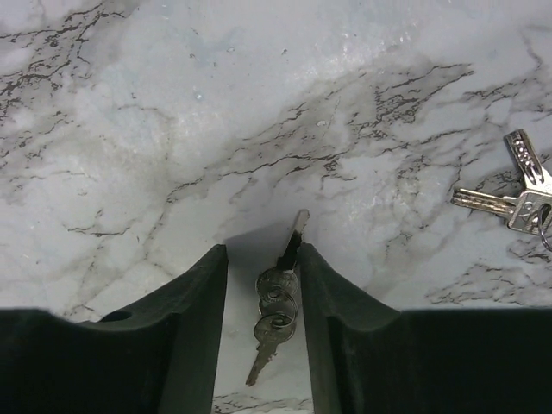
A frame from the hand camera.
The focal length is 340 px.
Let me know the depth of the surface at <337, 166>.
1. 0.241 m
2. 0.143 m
2.
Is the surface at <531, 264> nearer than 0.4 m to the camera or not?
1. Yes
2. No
1.
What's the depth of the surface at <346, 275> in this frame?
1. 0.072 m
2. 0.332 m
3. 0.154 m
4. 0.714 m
3.
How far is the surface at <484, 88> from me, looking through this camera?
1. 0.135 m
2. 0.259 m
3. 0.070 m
1.
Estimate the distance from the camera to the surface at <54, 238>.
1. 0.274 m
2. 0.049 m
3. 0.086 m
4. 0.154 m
4.
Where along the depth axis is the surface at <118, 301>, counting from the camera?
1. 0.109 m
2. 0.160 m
2.
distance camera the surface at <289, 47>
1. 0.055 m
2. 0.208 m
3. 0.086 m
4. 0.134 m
4.
